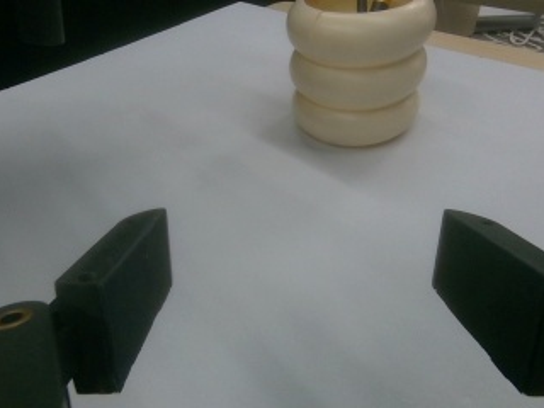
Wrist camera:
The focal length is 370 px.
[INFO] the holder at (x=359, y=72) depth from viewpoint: 24.8 cm.
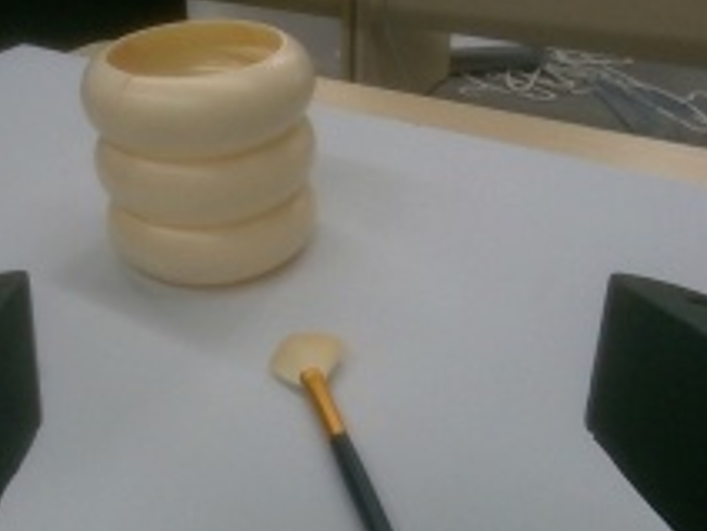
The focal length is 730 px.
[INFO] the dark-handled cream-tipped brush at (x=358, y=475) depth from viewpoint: 23.7 cm.
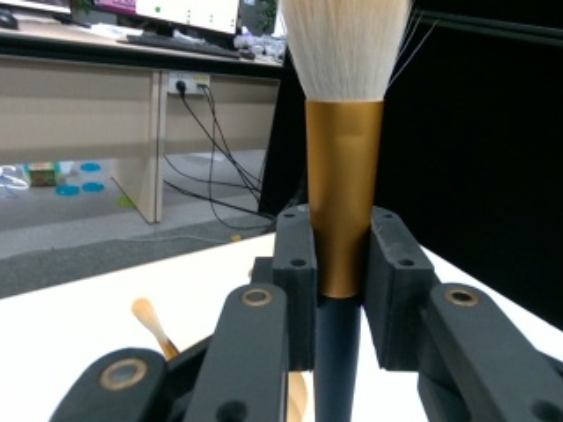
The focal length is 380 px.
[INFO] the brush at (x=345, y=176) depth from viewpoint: 8.8 cm.
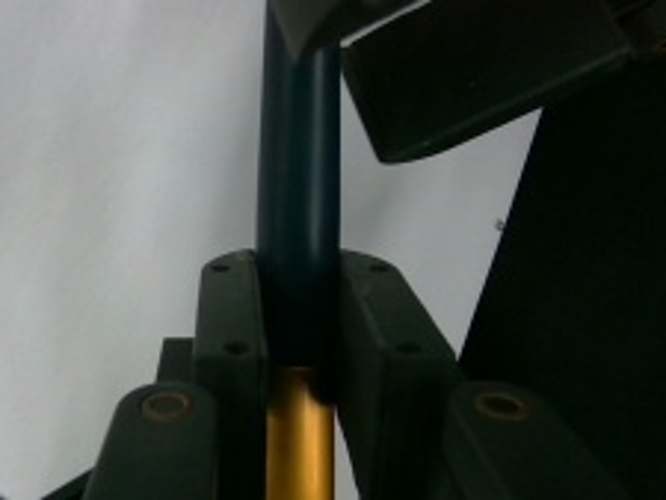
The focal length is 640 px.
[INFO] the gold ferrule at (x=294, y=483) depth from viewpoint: 9.6 cm.
